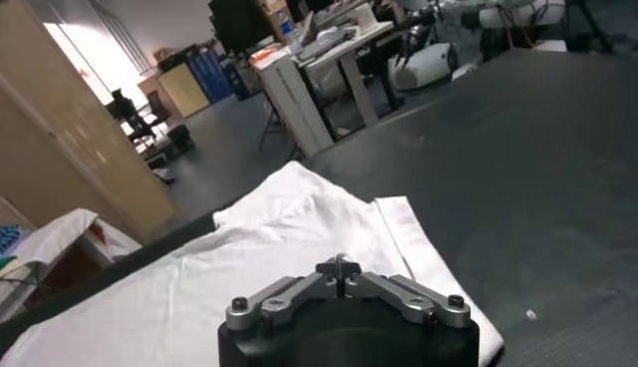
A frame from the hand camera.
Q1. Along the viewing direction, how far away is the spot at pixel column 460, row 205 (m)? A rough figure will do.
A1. About 0.3 m.

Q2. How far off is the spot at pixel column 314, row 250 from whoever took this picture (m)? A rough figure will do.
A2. About 0.4 m.

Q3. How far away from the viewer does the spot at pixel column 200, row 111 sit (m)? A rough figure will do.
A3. About 7.0 m.

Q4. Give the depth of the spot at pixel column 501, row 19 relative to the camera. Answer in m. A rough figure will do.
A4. About 1.5 m.

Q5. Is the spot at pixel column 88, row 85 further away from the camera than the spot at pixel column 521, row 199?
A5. Yes.

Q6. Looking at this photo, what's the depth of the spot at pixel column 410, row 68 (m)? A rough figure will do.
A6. About 2.6 m.

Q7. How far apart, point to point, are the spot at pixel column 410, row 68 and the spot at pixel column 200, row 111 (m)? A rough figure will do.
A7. About 5.5 m.

